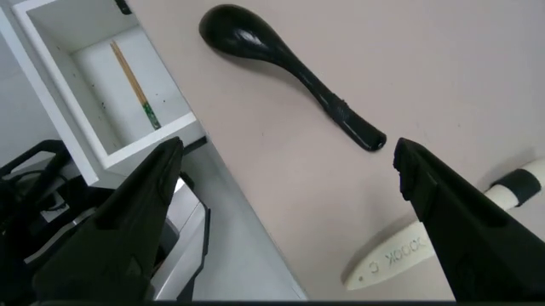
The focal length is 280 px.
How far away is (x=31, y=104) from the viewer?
0.971 meters

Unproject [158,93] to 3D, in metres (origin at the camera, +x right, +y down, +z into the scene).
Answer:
(-0.241, -0.138, 0.611)

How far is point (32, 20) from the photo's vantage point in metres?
0.481

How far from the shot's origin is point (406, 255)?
0.198m

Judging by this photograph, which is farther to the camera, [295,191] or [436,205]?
[295,191]

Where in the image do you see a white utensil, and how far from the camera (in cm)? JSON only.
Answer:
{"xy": [409, 251], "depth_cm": 19.9}

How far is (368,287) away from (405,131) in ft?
0.411

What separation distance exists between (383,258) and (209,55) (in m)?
0.196

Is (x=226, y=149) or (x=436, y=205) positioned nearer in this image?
(x=436, y=205)

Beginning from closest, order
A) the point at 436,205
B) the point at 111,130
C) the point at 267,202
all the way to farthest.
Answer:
the point at 436,205, the point at 267,202, the point at 111,130

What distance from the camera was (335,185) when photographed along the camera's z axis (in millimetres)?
208

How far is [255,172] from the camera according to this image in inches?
7.87

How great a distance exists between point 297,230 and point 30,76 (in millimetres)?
483

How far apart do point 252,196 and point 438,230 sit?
126mm

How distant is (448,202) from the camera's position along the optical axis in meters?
0.085

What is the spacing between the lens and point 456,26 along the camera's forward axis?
0.840 feet

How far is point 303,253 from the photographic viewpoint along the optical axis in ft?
0.641

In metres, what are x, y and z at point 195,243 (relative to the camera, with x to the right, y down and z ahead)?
(-0.187, 0.227, 0.714)
